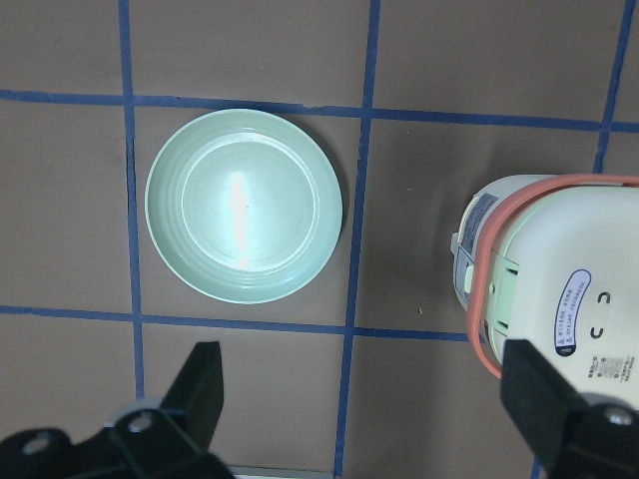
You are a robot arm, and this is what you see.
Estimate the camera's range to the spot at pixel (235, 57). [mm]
The spot at pixel (235, 57) sits about 466 mm away.
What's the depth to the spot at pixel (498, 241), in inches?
Looks like 13.6 in.
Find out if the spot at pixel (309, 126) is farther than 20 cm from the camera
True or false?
true
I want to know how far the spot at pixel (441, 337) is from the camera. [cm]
About 51.2 cm from the camera.
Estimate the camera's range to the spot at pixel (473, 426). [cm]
52.9 cm or so.
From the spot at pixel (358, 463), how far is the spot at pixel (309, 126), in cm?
That's roughly 38.8 cm.
